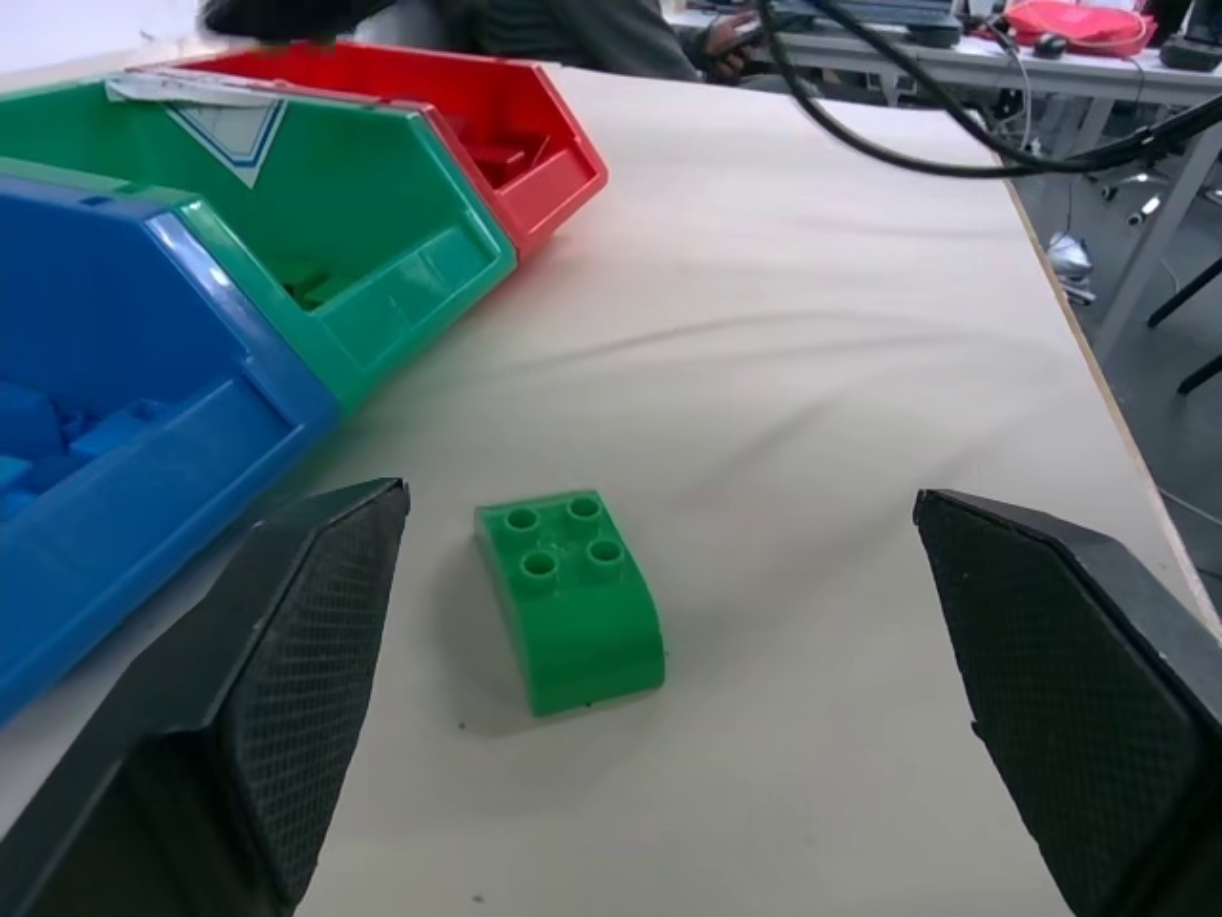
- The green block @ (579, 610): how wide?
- 1.2 inches.
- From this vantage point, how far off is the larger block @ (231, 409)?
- 6.4 inches.
